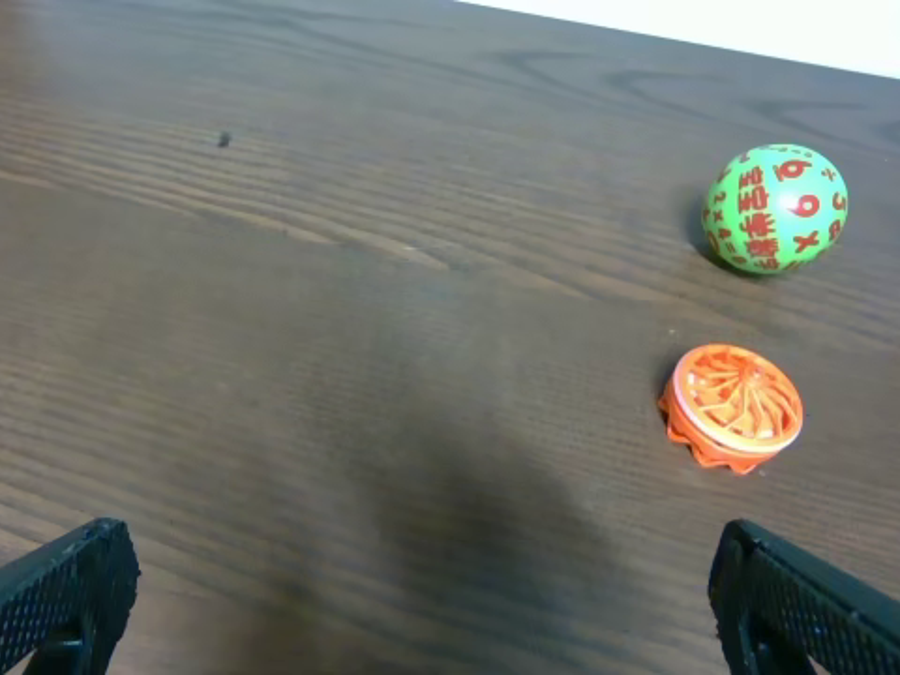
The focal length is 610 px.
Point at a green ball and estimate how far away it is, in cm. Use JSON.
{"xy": [773, 214], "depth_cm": 29.1}
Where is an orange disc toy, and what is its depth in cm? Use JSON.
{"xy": [732, 405], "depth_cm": 24.2}
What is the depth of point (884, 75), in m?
0.519
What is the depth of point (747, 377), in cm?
25.1
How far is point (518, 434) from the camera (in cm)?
25.4
